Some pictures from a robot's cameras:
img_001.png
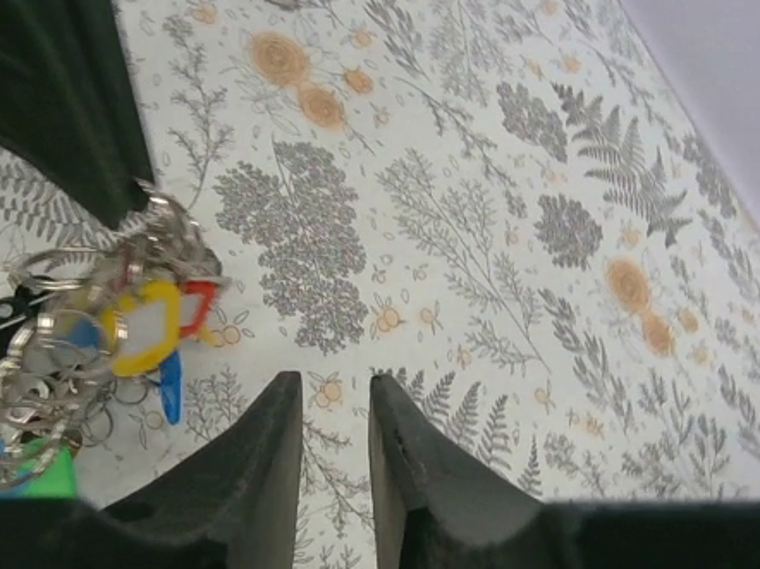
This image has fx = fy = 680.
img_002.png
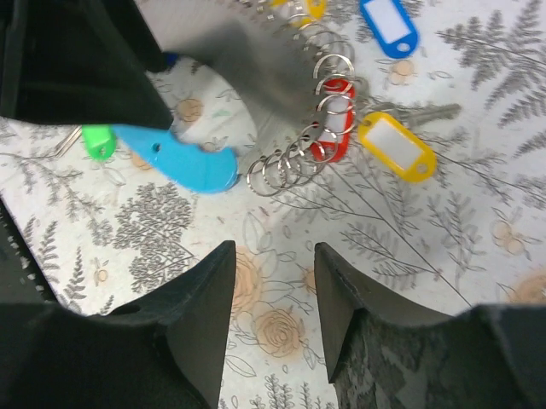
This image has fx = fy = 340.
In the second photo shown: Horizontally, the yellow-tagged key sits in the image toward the right.
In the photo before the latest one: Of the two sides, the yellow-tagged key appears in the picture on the left.
